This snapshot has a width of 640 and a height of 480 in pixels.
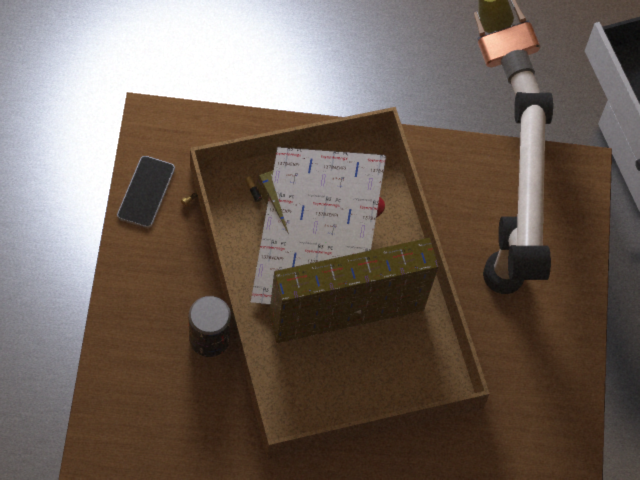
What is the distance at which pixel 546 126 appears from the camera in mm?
4275

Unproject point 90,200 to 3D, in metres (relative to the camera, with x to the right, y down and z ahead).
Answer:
(-0.540, -0.093, 4.110)

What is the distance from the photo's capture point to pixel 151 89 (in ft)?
13.958

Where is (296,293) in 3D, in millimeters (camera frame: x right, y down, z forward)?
(-40, 91, 2986)

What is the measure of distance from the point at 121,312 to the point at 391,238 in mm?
522

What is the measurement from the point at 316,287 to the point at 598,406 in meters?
0.575

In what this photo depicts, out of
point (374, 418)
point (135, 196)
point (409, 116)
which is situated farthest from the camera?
point (409, 116)

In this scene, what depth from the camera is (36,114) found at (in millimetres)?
4204

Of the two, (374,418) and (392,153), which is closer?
(374,418)

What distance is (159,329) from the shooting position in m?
3.167

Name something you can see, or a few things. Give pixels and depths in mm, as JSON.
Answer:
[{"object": "can", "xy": [209, 326], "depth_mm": 3056}]

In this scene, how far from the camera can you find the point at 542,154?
317.9 centimetres

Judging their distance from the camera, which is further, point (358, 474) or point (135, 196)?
point (135, 196)

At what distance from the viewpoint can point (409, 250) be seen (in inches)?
119.46

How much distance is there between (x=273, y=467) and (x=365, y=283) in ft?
1.199

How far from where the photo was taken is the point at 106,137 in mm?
4188

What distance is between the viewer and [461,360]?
10.407ft

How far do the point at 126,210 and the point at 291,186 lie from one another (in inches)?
12.37
